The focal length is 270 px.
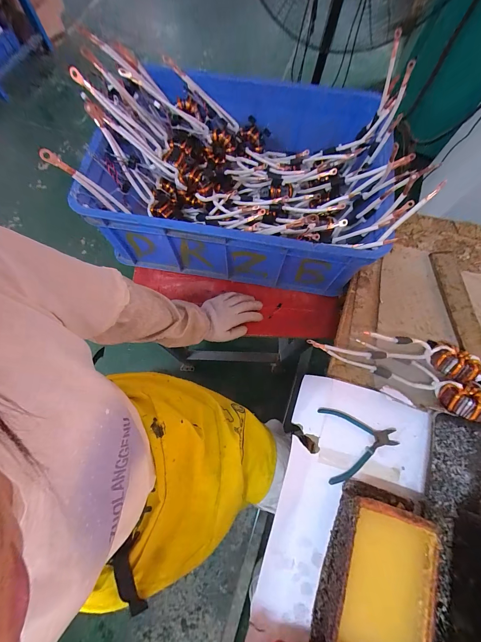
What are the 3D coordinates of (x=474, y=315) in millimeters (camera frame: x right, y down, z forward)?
(519, -13, 588)

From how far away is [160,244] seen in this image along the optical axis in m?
0.569

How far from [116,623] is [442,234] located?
1763mm

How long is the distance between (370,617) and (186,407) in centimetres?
41.7

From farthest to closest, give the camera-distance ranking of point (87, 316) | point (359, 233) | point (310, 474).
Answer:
point (359, 233)
point (310, 474)
point (87, 316)

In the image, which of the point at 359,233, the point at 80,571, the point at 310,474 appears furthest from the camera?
the point at 359,233

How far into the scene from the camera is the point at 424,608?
377mm

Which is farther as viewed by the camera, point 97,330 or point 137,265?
point 137,265

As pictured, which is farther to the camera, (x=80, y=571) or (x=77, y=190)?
(x=77, y=190)

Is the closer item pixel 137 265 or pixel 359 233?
pixel 359 233

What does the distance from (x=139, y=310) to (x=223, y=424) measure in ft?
0.826

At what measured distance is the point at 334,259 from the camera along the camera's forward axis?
497 millimetres

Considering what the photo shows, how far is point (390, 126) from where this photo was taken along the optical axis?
1.750 feet

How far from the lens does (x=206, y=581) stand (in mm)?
1061

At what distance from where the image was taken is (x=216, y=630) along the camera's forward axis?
3.307ft

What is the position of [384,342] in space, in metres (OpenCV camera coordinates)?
(0.317, 0.048, 0.584)

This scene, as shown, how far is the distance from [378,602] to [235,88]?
977mm

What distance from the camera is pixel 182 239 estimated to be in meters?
0.535

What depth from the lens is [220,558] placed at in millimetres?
1077

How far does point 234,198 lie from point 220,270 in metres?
0.166

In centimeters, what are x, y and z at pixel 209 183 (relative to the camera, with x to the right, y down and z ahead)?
(-6.7, -29.6, 57.2)

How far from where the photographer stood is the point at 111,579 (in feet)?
1.189

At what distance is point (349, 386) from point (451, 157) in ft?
4.586
